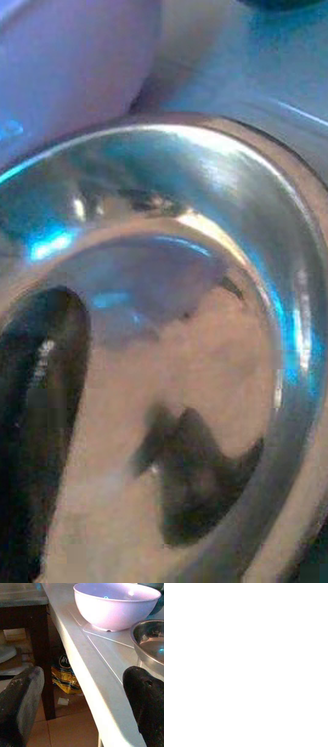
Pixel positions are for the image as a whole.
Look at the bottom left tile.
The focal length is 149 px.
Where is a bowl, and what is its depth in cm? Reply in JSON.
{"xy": [117, 602], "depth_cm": 21.3}
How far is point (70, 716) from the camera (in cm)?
85.0
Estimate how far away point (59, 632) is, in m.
0.316
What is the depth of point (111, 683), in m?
0.173
